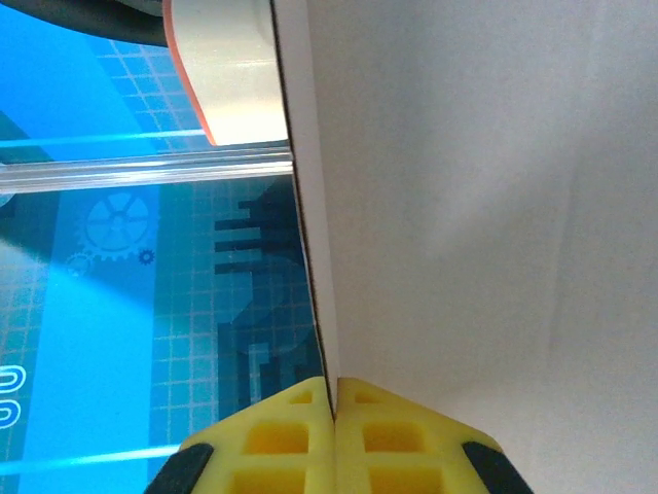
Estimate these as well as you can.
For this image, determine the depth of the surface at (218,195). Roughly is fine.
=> I'd say 78 cm.
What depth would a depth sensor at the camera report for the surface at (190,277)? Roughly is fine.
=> It's roughly 72 cm from the lens.
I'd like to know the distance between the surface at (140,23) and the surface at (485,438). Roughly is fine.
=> About 33 cm, straight-line.
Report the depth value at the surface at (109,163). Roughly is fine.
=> Roughly 76 cm.
